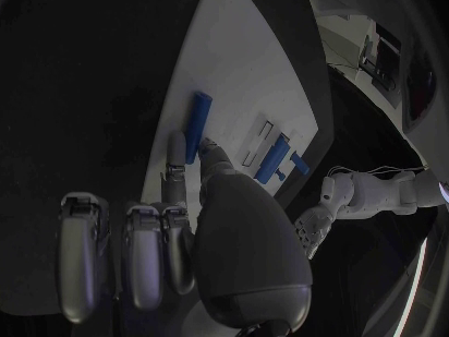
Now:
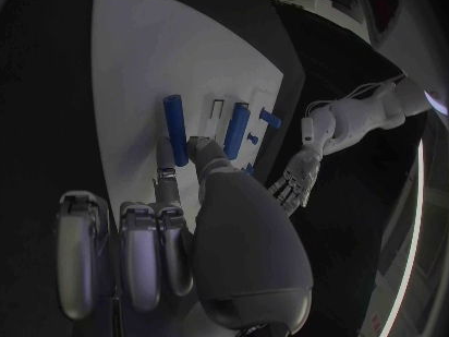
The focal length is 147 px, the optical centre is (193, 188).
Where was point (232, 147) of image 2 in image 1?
[265, 173]
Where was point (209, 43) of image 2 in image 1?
[276, 70]
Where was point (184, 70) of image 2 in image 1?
[252, 81]
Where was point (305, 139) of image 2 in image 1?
[324, 196]
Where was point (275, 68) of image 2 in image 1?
[313, 119]
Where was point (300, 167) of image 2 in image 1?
[312, 221]
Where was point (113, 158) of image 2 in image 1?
[171, 123]
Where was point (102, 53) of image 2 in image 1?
[201, 24]
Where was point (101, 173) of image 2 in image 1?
[153, 132]
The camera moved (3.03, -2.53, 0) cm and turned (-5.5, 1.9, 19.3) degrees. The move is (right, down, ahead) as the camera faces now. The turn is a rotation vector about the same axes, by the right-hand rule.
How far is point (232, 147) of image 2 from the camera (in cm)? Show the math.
Same point in image 1: (265, 173)
Lens distortion: too large to triangulate
Depth ≈ 19.6 cm
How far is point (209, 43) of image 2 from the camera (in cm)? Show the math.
Same point in image 1: (276, 70)
Lens distortion: too large to triangulate
Depth ≈ 11.9 cm
